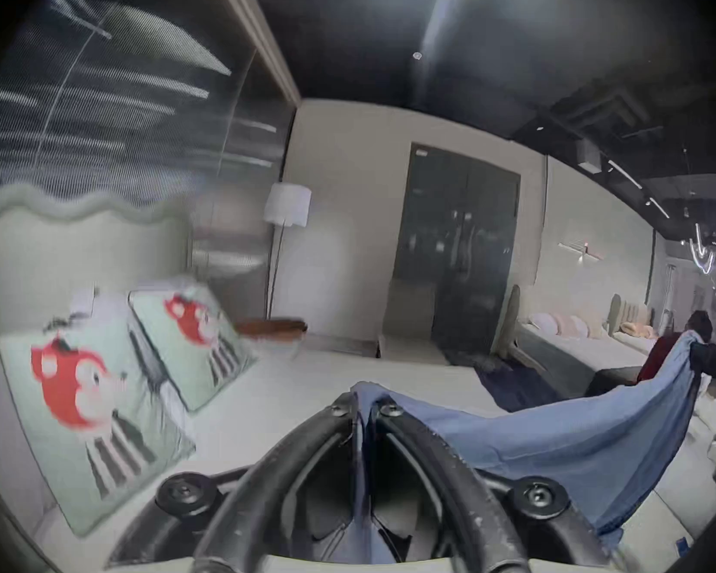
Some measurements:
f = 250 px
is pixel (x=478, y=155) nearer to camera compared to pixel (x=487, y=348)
Yes
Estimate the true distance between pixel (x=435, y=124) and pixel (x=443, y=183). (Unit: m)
~0.75 m
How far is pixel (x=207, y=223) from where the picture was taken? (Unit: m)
~1.38 m
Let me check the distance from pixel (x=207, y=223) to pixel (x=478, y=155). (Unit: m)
~2.87 m
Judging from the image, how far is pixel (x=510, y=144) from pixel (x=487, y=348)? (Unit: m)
~2.66 m
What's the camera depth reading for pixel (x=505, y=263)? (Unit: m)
~2.64 m
